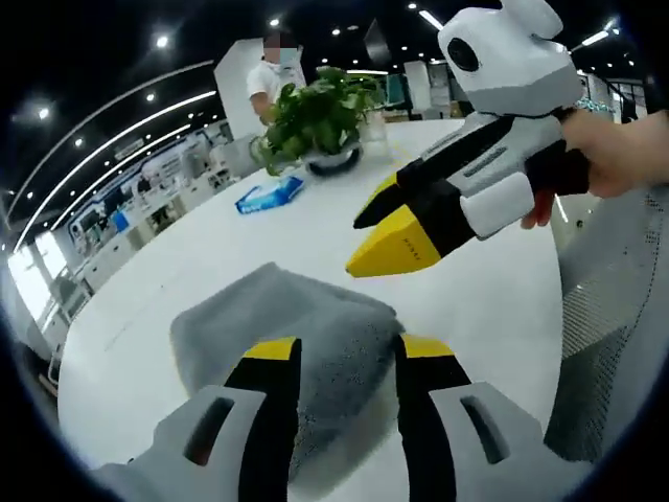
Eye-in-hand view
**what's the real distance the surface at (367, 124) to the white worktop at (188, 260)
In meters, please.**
Looks like 0.582 m.

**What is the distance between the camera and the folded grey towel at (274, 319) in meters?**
Estimated at 0.173 m.

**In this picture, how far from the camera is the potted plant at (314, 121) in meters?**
Close to 0.484 m.

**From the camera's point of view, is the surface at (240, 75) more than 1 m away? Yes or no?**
yes

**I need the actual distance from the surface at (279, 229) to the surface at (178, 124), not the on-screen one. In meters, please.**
~6.269 m

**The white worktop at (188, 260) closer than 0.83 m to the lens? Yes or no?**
yes

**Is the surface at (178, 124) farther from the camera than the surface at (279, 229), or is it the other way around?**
I think the surface at (178, 124).

